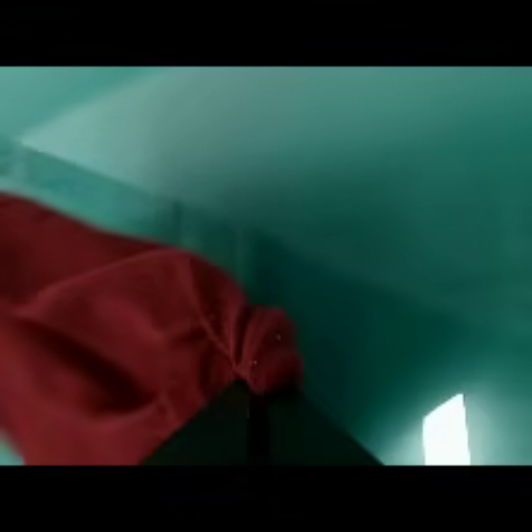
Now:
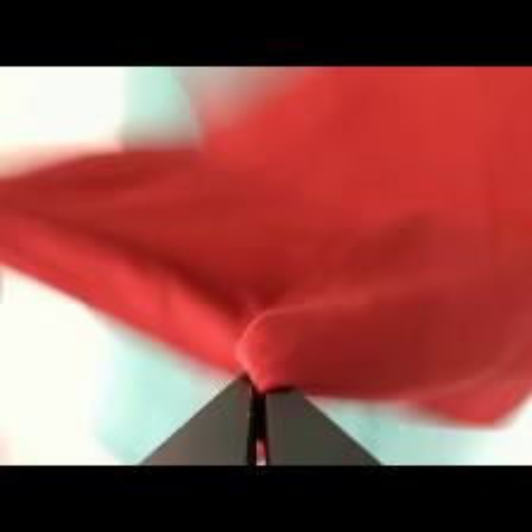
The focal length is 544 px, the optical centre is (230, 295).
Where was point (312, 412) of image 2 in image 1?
on the gripper
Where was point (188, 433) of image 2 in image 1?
on the gripper
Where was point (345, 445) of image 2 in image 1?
on the gripper
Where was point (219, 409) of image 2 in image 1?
on the gripper
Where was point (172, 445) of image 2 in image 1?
on the gripper
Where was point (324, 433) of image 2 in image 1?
on the gripper
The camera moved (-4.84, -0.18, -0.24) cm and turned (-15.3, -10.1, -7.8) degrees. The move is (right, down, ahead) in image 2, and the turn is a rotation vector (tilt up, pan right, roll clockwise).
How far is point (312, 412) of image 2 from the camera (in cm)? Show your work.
In image 1: it moves with the camera, so can't triangulate
Estimated depth ≈ 12.9 cm
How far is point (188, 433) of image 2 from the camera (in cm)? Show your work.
In image 1: it moves with the camera, so can't triangulate
Estimated depth ≈ 12.1 cm
